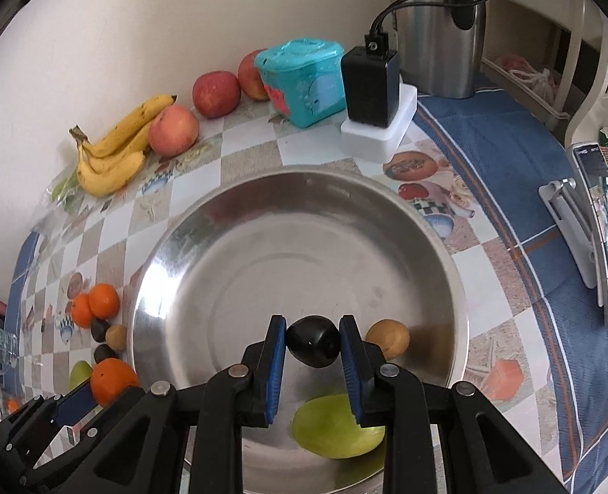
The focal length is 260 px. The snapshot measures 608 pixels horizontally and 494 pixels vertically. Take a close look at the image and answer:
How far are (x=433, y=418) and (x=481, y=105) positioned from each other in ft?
1.167

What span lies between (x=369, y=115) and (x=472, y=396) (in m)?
0.209

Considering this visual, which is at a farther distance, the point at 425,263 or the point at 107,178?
the point at 107,178

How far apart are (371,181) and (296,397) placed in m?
0.154

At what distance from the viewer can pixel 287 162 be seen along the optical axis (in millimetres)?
242

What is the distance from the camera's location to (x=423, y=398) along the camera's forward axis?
0.195 feet

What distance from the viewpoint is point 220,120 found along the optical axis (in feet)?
1.050

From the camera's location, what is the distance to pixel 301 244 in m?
0.195

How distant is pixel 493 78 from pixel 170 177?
1.730ft

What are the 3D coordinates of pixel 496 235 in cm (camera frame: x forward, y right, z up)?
(16.1, 15.2, 1.1)

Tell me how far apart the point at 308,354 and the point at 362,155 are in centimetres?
18.4

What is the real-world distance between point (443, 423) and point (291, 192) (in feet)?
0.588

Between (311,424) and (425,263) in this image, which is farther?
(425,263)

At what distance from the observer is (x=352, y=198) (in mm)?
179

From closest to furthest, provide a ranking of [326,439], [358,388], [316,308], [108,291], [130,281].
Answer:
[358,388] → [326,439] → [316,308] → [108,291] → [130,281]

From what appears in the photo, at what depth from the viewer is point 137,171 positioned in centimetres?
32.0

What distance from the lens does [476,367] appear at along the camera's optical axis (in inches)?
4.89

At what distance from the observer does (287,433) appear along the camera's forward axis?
133 mm

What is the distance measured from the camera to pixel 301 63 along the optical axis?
0.193m

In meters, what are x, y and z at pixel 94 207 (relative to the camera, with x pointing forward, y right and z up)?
(0.317, -0.350, 0.070)

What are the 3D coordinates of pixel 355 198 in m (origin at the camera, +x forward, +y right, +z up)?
(0.178, 0.037, 0.035)

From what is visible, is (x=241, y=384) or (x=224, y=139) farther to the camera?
(x=224, y=139)

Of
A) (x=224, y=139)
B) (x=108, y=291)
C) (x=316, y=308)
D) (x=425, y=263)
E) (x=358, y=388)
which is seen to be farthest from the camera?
(x=224, y=139)
